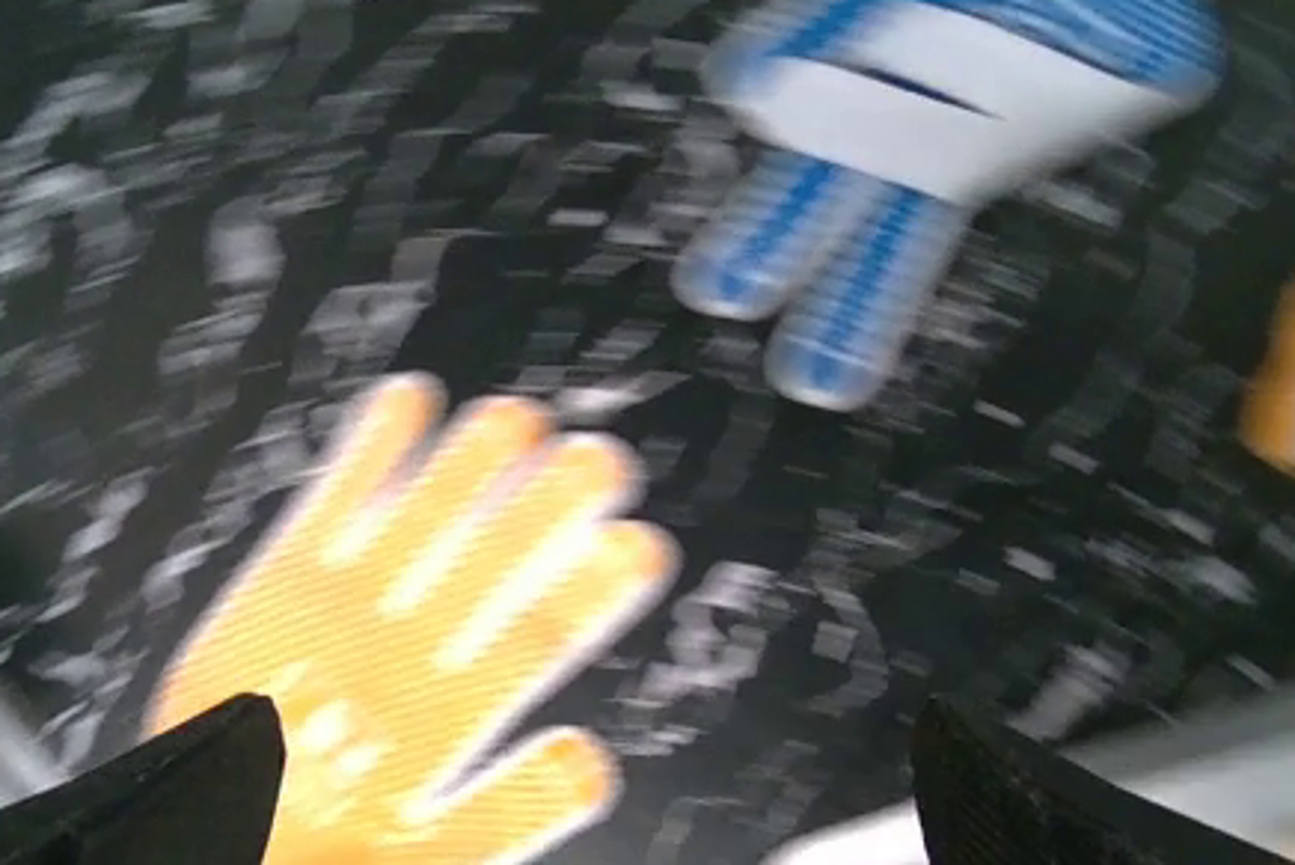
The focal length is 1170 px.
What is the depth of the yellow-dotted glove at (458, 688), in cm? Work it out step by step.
Physical size ≈ 14.7 cm
Edge pixels: (259, 550), (613, 796)
Size in the image = √((613 − 259)² + (796 − 550)²) = 431 px
Distance from the camera = focal length × physical size / size in the image = 1170 × 14.7 / 431 = 39.9 cm
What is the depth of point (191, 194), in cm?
42.6
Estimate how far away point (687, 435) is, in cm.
38.4
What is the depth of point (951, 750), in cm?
13.5
